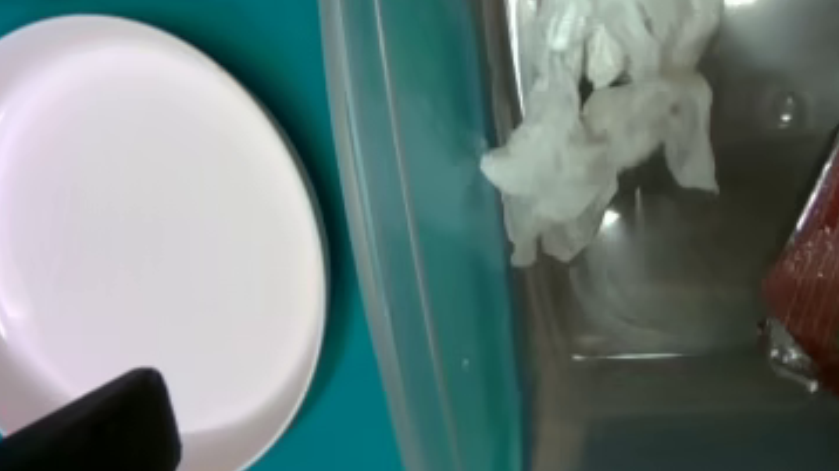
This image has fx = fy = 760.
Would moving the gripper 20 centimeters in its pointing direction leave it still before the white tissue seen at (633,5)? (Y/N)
N.
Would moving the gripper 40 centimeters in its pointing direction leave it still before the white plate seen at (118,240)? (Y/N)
N.
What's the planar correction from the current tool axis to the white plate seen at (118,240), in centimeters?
left: 16.3; down: 9.2
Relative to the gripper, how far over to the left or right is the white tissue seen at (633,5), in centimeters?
right: 2.7
